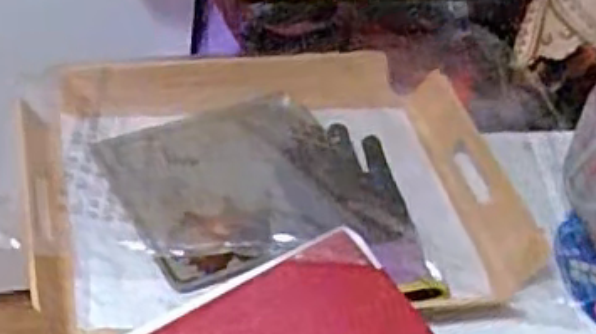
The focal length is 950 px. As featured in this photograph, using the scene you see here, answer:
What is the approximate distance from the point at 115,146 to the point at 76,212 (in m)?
0.129

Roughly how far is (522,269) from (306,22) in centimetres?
39.6

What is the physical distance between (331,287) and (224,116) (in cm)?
24.5

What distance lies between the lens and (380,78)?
1024 mm

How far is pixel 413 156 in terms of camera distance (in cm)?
92.9

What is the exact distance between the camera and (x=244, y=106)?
92.4 cm

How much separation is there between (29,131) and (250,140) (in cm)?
21.4

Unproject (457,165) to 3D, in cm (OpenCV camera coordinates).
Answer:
(14.6, -0.2, 91.9)

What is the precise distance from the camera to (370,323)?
747 millimetres

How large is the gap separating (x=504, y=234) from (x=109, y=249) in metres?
0.342

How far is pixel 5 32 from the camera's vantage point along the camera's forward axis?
118.8cm

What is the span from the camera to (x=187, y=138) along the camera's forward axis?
0.916 meters

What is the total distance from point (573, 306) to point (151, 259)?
346mm

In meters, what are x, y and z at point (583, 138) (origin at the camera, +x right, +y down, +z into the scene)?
(0.247, -0.026, 0.880)

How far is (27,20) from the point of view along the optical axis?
1180 mm

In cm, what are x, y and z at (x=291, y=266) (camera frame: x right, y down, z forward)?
(-0.6, 7.7, 75.0)

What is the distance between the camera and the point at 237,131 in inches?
36.21

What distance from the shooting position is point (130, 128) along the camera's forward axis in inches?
36.03
